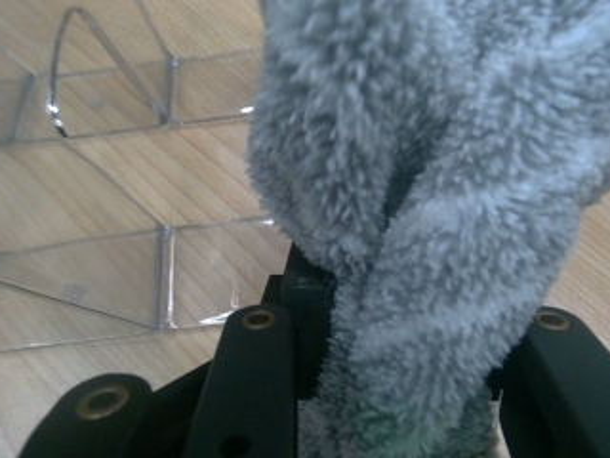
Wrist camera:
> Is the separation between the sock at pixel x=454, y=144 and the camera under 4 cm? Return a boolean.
False
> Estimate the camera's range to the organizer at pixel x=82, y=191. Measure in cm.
Depth: 20.6 cm.
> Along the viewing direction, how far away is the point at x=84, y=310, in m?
The point at x=84, y=310 sits about 0.184 m away.
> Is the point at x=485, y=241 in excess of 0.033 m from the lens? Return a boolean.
True
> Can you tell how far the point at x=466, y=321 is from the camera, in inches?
I'd estimate 2.5 in.
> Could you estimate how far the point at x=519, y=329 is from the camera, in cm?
Maybe 6.4 cm.
